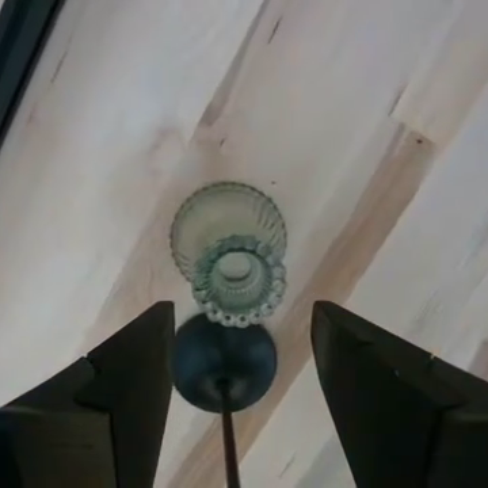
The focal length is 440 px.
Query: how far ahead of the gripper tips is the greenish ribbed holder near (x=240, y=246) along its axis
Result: 0.073 m.
